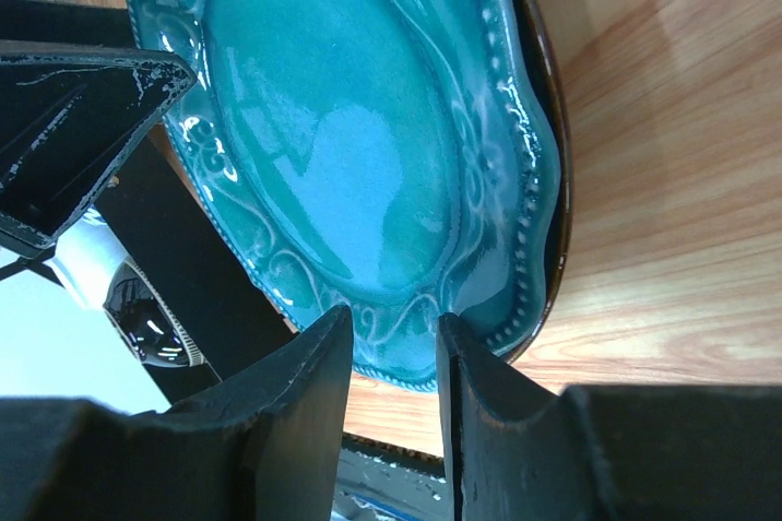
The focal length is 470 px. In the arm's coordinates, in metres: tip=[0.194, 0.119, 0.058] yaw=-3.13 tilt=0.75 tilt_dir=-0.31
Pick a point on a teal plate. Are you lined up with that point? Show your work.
Teal plate: pixel (359, 131)
Spot straight below the gripper: (439, 279)
Error right in the image ≈ -0.042 m
Error up in the image ≈ 0.041 m
Image right, in the arm's axes = (cos(yaw), sin(yaw)) = (cos(-3.13), sin(-3.13)) = (-1.000, -0.012)
Image up, in the arm's axes = (-sin(yaw), cos(yaw)) = (0.012, -1.000)
Move = error right × image right + error up × image up = -0.042 × (-1.000, -0.012) + 0.041 × (0.012, -1.000) = (0.042, -0.040) m
New position = tip + move = (0.194, 0.119) + (0.042, -0.040) = (0.236, 0.079) m
Length of the move = √(0.042² + (-0.040)²) = 0.058 m
Lined up (within 0.02 m)? 0.058 ≥ 0.02, so no
